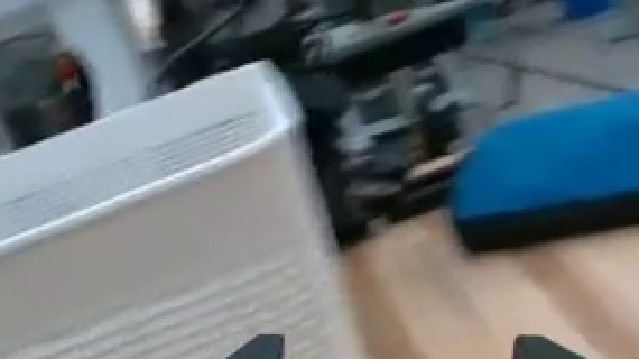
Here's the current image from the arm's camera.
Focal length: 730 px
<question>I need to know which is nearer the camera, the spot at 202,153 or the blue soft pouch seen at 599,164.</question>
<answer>spot at 202,153</answer>
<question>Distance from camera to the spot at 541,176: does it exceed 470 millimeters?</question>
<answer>yep</answer>
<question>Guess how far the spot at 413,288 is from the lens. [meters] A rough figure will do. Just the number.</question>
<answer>0.60</answer>
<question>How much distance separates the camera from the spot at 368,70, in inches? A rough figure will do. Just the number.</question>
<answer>48</answer>
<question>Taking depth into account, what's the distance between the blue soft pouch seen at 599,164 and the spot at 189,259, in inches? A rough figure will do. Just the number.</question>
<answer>20</answer>
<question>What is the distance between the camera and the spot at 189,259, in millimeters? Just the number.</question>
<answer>170</answer>
